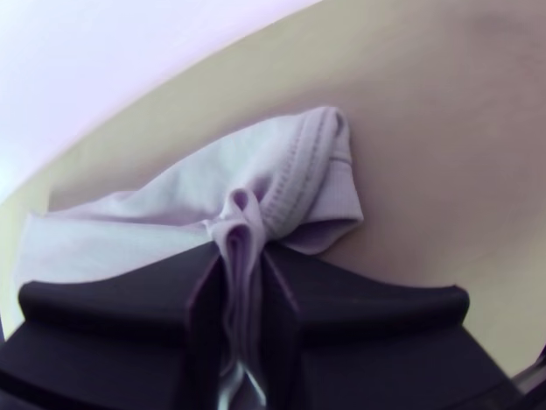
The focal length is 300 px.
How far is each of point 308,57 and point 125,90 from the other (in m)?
0.13

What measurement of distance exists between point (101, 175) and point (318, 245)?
0.531ft

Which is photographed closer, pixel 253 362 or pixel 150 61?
pixel 253 362

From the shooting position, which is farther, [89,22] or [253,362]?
[89,22]

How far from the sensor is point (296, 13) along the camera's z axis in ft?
0.38

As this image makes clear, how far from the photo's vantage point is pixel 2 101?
0.506 ft

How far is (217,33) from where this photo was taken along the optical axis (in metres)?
0.14

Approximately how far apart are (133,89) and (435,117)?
0.17 m

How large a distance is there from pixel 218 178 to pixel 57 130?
0.650ft

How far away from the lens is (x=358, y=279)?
65mm

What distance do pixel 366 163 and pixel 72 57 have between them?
0.576 ft

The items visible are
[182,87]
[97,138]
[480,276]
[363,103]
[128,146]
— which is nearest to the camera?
[480,276]

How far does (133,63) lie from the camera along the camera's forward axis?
0.500 ft

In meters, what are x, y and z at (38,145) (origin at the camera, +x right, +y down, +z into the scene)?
(-0.235, -0.053, 0.232)

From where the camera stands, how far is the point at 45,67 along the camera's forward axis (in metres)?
0.14

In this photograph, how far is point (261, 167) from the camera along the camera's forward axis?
0.333ft

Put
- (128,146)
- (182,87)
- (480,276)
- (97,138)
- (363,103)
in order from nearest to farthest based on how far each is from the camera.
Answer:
(480,276), (363,103), (182,87), (128,146), (97,138)

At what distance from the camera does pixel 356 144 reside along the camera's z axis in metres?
0.10

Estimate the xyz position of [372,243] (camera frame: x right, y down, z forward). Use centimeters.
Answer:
(3.4, 1.4, 9.9)

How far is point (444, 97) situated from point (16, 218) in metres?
0.49

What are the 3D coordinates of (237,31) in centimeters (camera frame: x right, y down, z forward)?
(-1.7, -8.7, 13.3)

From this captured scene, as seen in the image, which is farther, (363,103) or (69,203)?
(69,203)

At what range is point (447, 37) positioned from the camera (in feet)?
0.28
